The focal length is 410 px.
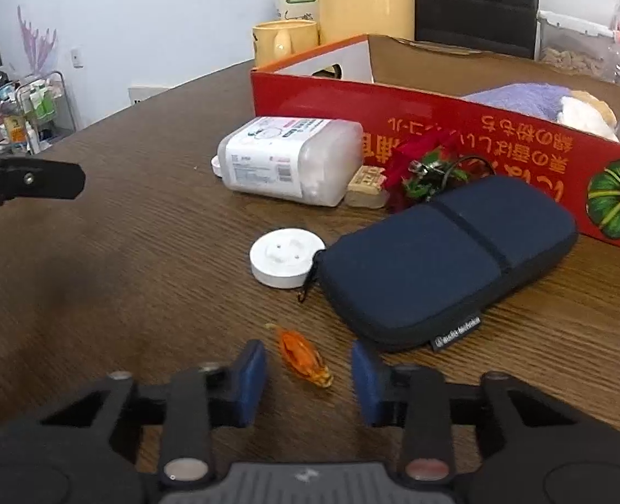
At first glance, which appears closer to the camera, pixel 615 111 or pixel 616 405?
pixel 616 405

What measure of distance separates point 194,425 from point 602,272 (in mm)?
241

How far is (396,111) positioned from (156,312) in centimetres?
19.3

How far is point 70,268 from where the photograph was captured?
233 mm

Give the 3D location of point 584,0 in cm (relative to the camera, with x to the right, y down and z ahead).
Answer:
(45.3, -41.4, 46.7)

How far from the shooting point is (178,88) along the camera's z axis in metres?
0.561

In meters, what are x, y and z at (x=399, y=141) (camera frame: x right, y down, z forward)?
(0.061, -0.076, 0.270)

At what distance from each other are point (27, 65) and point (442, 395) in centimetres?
241.8

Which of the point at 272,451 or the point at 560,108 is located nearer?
the point at 272,451

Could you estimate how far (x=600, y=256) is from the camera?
0.707 feet

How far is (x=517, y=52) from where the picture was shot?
50.2cm

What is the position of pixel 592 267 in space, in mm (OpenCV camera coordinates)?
(172, 9, 208)

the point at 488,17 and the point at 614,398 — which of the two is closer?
the point at 614,398

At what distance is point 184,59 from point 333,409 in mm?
1149

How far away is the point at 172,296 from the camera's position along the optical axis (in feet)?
0.686

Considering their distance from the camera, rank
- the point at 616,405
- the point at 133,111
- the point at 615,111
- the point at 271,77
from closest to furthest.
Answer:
the point at 616,405 < the point at 271,77 < the point at 615,111 < the point at 133,111

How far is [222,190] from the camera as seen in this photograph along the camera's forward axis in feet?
0.971

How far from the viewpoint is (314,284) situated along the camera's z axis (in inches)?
8.22

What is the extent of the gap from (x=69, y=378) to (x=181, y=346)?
6.0 cm

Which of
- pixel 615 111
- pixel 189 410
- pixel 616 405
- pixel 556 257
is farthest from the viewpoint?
pixel 615 111

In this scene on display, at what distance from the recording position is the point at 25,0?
1372 mm

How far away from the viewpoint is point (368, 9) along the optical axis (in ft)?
1.553

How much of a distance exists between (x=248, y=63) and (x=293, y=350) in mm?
618
